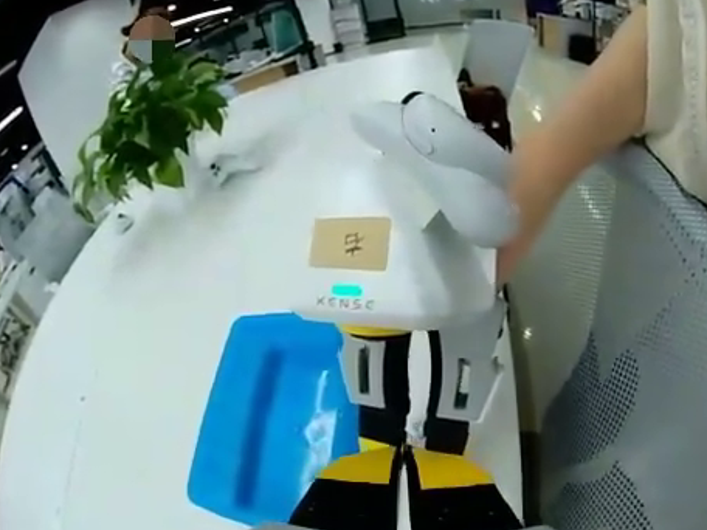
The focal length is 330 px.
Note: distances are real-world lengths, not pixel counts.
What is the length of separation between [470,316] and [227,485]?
234 mm

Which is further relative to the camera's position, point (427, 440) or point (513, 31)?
point (513, 31)

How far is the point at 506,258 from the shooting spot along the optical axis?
14.7 cm

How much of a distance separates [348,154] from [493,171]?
528 mm

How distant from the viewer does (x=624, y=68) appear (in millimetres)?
127

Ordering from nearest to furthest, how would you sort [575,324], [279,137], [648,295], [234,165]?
1. [648,295]
2. [575,324]
3. [234,165]
4. [279,137]

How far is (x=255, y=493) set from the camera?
0.213m

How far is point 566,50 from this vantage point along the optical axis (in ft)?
7.679

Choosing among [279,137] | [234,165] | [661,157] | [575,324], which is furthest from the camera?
[279,137]

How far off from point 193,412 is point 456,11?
6.361m

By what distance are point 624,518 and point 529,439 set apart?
0.114 m

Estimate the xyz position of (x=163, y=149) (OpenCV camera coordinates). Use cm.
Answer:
(-35.8, -21.4, 50.5)

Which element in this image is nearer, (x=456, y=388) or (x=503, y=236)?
(x=503, y=236)

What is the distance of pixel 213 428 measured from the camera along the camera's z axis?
21.8 centimetres

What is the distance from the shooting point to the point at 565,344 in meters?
0.230

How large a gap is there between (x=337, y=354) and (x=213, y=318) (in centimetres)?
18.5

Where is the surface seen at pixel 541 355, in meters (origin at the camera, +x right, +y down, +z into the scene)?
(0.164, 0.079, 0.245)

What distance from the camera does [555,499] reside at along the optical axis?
163 mm

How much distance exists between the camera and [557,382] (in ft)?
0.734

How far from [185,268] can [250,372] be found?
27.7cm

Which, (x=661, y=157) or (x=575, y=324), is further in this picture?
(x=575, y=324)

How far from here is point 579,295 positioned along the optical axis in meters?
0.229

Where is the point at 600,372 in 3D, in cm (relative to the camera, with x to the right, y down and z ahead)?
(18.7, 8.2, 18.8)
